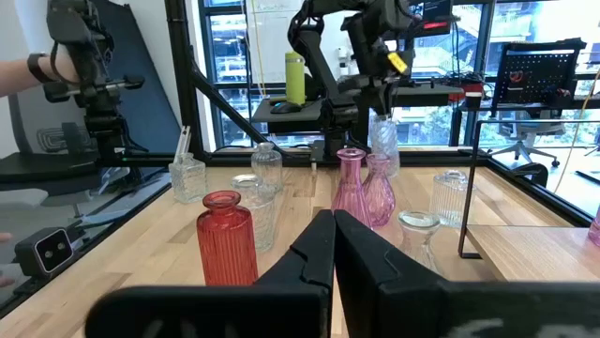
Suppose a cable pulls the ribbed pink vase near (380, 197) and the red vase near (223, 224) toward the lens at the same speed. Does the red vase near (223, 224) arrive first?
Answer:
yes
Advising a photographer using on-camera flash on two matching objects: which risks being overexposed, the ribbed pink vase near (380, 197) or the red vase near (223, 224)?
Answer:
the red vase
